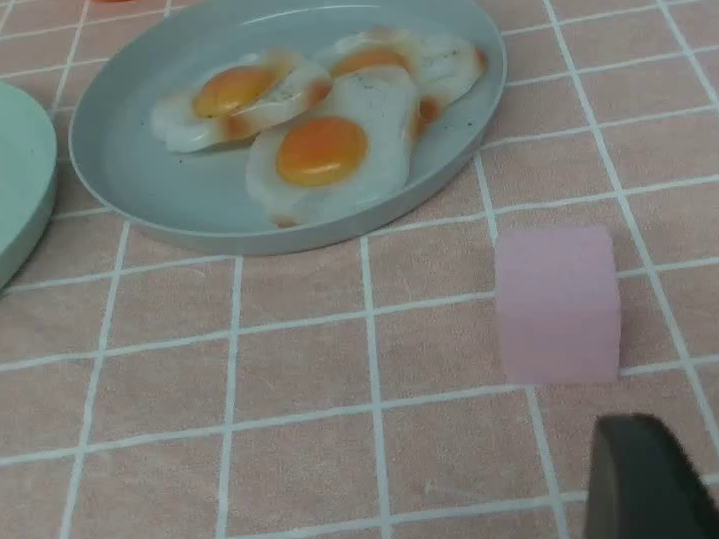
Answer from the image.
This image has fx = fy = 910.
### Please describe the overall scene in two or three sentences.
A grey-blue plate bearing items that look like fried eggs rests on a pinkish-brown surface patterned with white grid lines. A pink block lies to the right of the plate, and part of a green dish is visible at the left edge. A dark object, possibly part of a gripper, intrudes at the lower right corner.

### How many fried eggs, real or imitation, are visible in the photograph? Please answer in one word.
Three

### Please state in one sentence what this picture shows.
The picture shows a grey-blue plate holding what appear to be fried eggs, beside a pink block on a surface with a white grid pattern.

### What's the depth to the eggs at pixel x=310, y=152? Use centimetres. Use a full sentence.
Along the camera's viewing axis, the eggs at pixel x=310, y=152 is 41.1 cm out.

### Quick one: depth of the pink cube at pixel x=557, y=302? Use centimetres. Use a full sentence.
From the viewpoint of this photo, the pink cube at pixel x=557, y=302 is 30.3 cm away.

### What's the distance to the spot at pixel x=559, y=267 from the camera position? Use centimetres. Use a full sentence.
Relative to the camera, the spot at pixel x=559, y=267 sits at a depth of 30.9 cm.

